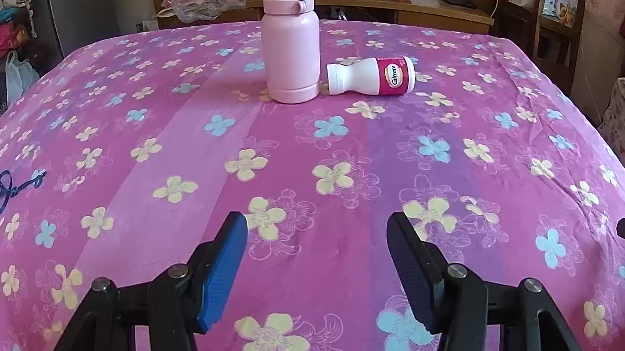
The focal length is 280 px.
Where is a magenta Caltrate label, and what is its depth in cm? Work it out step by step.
Location: (396, 75)
Edges: (392, 57), (394, 94)
Span in pixels = sqrt((394 - 392)^2 + (94 - 57)^2) = 37 px
Physical span ≈ 4.6 cm
Distance from the camera = focal length * physical span / span in pixels = 280 * 4.6 / 37 = 34.8 cm
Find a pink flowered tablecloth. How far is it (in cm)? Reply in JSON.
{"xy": [180, 125], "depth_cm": 31.0}
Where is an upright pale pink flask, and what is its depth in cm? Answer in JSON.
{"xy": [291, 35], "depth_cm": 28.3}
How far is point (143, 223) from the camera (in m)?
0.20
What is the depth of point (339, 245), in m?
0.19
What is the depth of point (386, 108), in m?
0.33
